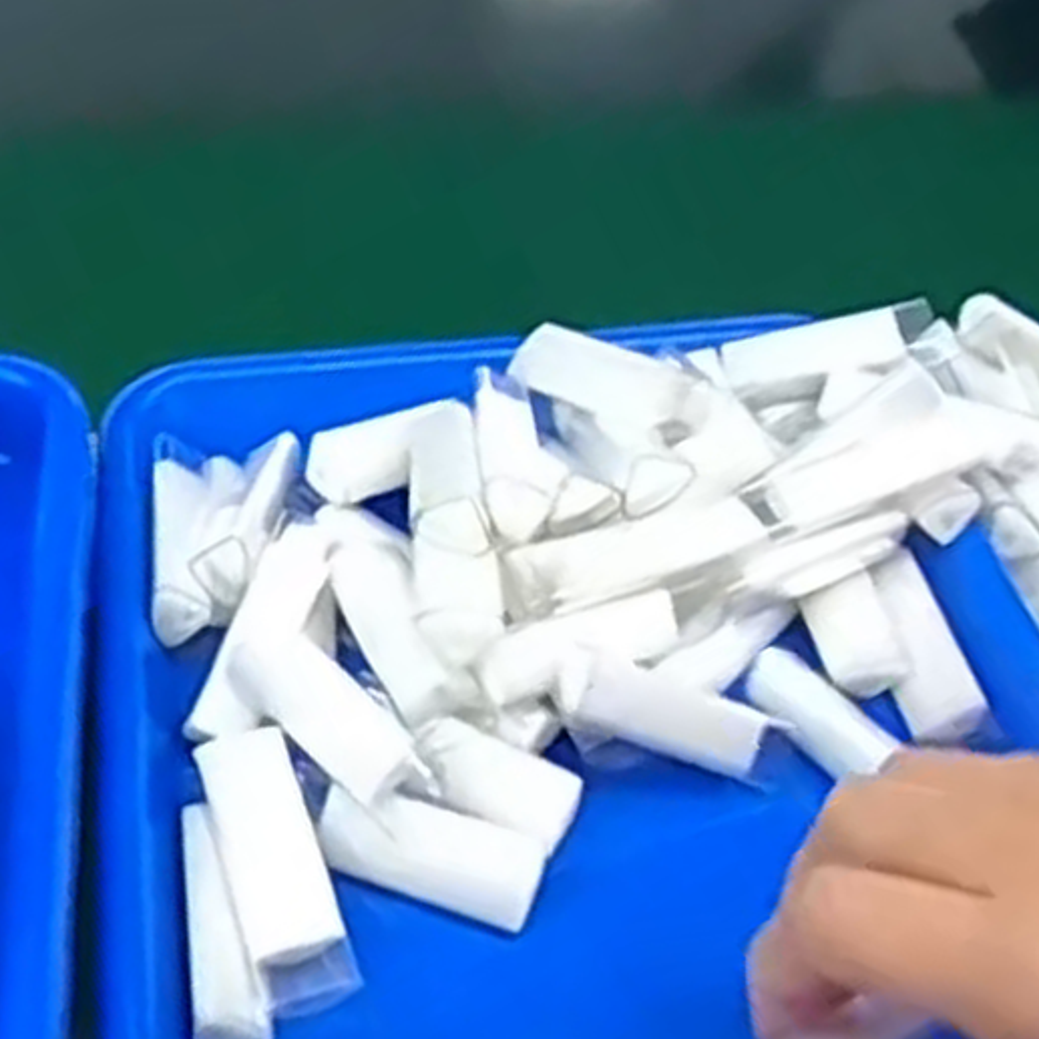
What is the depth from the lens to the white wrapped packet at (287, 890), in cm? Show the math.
Edge pixels: (235, 733), (317, 1010)
Physical size across the line of sight: about 6.9 cm
Size in pixels = sqrt((317 - 235)^2 + (1010 - 733)^2) = 289 px
Focal length: about 1530 px
Depth = focal length * physical size / size in pixels = 1530 * 6.9 / 289 = 36.5 cm
